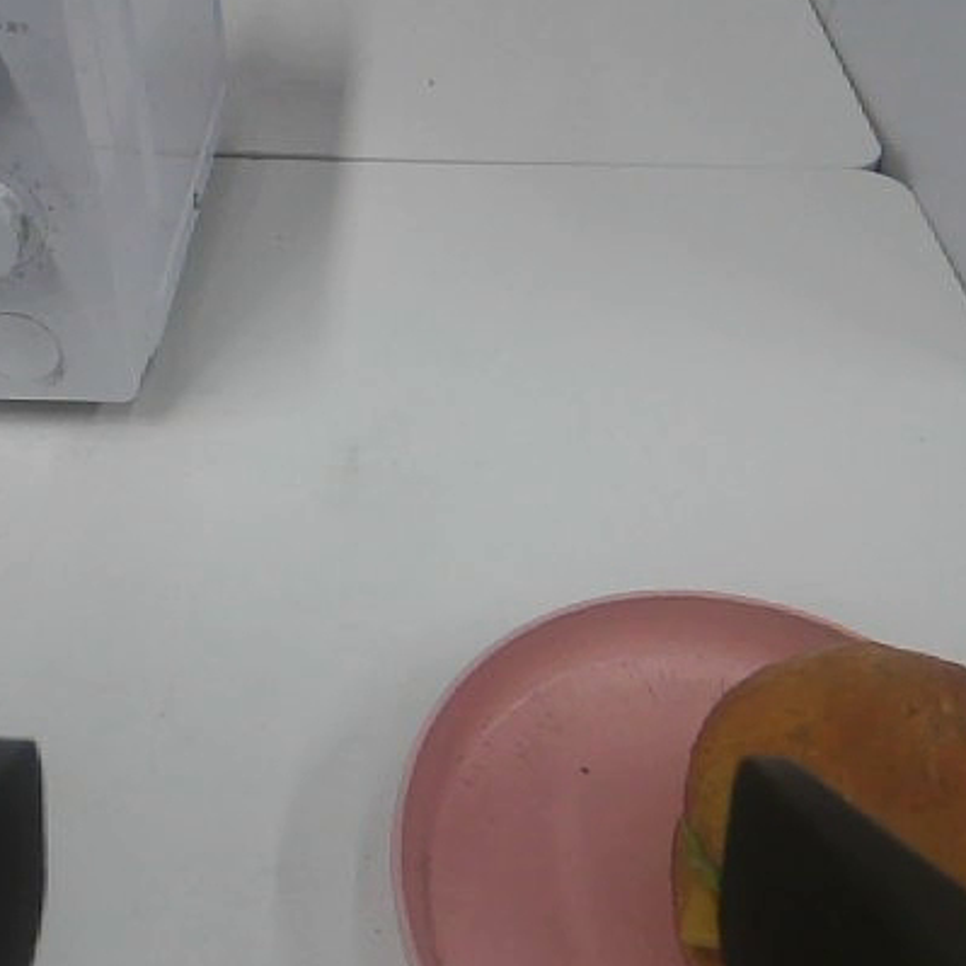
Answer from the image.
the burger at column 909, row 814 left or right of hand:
Right
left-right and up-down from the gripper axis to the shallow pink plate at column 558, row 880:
Right: 2.0in, then down: 6.3in
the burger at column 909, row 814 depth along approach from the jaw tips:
5.6in
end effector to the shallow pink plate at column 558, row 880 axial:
7.8in
